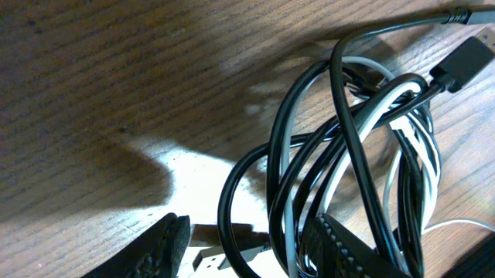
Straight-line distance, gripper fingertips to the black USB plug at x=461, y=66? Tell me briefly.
The black USB plug at x=461, y=66 is 118 mm away.

